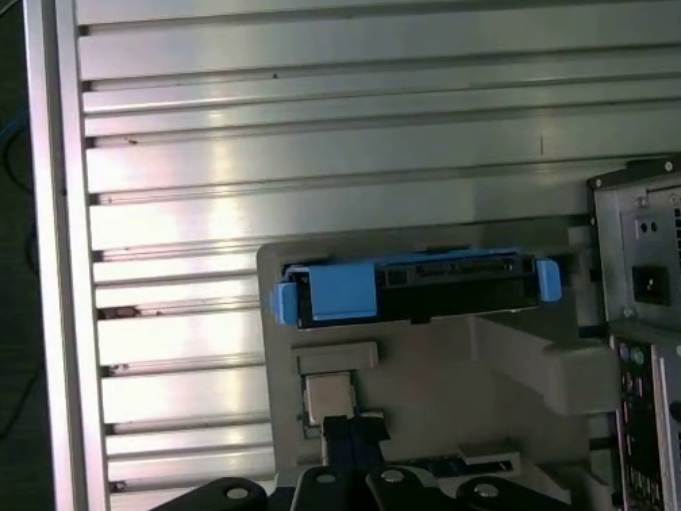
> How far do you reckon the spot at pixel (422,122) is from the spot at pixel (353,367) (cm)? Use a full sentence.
Measured point to point, the spot at pixel (422,122) and the spot at pixel (353,367) are 17.8 centimetres apart.
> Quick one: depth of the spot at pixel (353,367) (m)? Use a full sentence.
The camera sees the spot at pixel (353,367) at a depth of 0.362 metres.
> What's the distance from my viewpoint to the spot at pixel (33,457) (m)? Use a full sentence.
The camera is separated from the spot at pixel (33,457) by 1.165 metres.
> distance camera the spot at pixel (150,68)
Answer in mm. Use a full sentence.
In this image, the depth of the spot at pixel (150,68) is roughly 368 millimetres.
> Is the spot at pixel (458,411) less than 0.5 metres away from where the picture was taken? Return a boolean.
true
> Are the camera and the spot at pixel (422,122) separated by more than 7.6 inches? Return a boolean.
true
